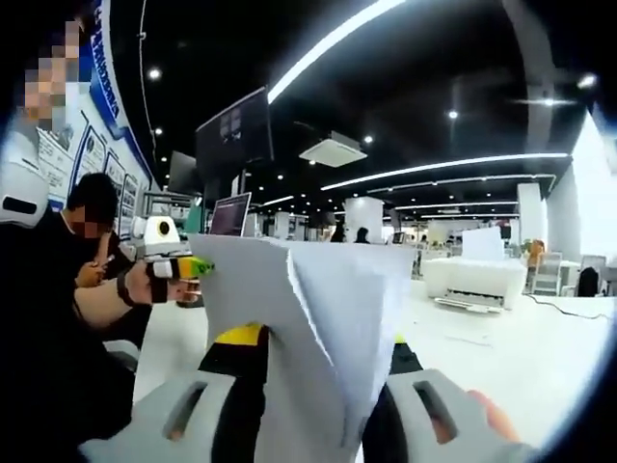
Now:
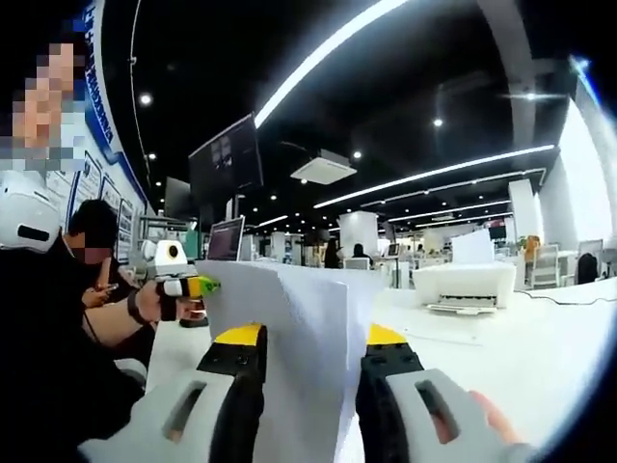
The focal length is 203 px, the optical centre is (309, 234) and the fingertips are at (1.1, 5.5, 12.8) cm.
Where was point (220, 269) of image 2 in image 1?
[224, 245]
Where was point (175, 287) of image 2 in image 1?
[165, 269]
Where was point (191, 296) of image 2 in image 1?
[183, 278]
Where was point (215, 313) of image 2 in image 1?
[211, 297]
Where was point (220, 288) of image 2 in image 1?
[214, 271]
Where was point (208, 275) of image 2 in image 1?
[202, 255]
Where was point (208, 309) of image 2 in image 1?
[206, 292]
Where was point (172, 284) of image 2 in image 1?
[161, 265]
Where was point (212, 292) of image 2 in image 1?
[205, 275]
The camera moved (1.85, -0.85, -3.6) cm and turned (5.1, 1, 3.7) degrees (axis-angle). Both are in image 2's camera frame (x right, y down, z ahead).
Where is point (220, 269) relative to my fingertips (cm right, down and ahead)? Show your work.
Match in image 1: (224, 245)
Lens distortion: small
Without the rotation = (224, 245) rotated by (-5.1, -1, -3.7) degrees = (220, 269)
Disparity in x = 220 - 220 = 0 px, too small to triangulate
Estimated depth ~ 24.4 cm
Right of the camera ~ -11.6 cm
Down from the camera ~ 4.6 cm
From the fingertips = (right, down, depth) - fingertips = (-11.6, 4.6, 24.4) - (1.1, 5.5, 12.8) = (-12.7, -0.9, 11.6) cm
Between the fingers? no
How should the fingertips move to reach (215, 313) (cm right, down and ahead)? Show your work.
Match in image 1: (211, 297)
Lens distortion: too large to triangulate
Estimated depth ~ 26.9 cm
Right of the camera ~ -14.3 cm
Down from the camera ~ 12.2 cm
From the fingertips = (right, down, depth) - fingertips = (-14.3, 12.2, 26.9) - (1.1, 5.5, 12.8) = (-15.4, 6.7, 14.1) cm
Between the fingers? no
